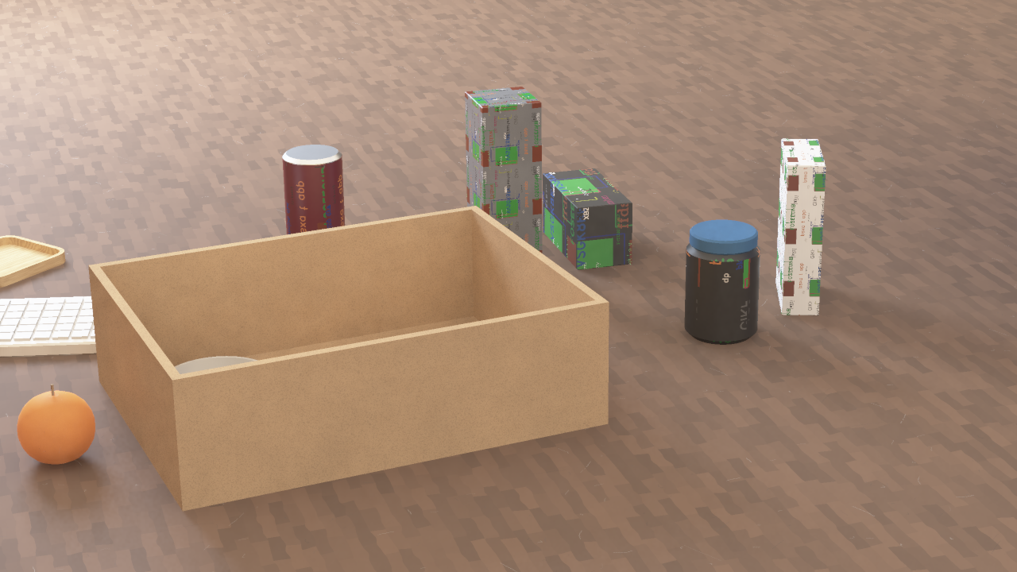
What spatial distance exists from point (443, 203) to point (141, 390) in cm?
73.8

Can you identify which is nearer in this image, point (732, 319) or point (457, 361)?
point (457, 361)

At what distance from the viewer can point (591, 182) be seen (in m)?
2.237

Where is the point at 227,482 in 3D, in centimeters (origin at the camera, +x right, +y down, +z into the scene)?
(-23.7, 16.6, 166.0)

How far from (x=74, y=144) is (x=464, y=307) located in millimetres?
844

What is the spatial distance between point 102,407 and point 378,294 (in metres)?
0.307

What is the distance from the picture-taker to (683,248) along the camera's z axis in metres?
2.241

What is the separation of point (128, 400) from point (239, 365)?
7.94 inches

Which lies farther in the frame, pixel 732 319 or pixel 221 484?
pixel 732 319

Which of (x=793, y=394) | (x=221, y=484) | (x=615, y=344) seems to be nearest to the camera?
(x=221, y=484)

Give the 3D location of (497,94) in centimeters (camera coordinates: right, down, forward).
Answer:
(-1.2, -20.6, 210.9)

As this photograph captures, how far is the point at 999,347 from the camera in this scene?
6.431 feet

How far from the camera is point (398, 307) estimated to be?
6.584 ft

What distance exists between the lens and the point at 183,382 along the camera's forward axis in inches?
63.50

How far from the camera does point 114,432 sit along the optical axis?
1.798 m

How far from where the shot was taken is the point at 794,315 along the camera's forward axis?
2045 mm

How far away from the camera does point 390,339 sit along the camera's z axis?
1684 mm

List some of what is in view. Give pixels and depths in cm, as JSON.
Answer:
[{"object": "can", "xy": [313, 188], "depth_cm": 217.1}]
